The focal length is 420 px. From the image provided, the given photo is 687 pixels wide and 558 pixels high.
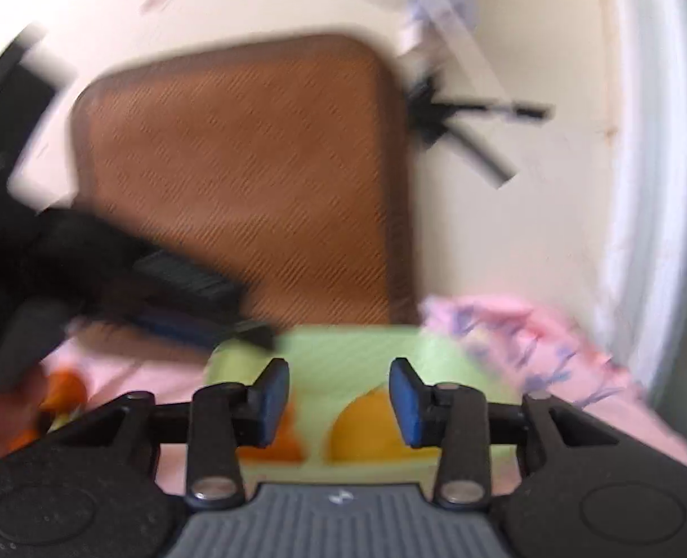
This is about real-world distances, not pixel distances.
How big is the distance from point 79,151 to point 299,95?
0.271 metres

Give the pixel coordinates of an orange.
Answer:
(275, 445)

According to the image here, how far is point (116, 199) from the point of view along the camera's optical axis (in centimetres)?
42.2

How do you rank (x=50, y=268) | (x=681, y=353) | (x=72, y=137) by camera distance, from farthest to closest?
(x=72, y=137) → (x=681, y=353) → (x=50, y=268)

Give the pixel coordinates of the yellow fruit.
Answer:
(365, 428)

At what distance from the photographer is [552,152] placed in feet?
1.392

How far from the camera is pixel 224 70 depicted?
0.385m

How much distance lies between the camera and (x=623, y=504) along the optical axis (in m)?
0.047

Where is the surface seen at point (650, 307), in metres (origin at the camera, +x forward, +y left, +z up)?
(0.369, -0.336, -0.033)

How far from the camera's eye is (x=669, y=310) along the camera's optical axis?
34.0cm

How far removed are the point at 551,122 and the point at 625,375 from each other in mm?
298

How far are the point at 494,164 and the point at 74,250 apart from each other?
1.373 feet

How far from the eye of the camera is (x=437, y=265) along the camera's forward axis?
0.454m

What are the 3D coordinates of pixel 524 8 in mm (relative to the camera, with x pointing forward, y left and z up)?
(379, -211, 312)

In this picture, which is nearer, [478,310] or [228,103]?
[228,103]

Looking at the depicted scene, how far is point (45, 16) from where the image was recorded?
366 millimetres

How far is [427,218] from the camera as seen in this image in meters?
0.441

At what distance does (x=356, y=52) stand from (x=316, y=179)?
139 mm
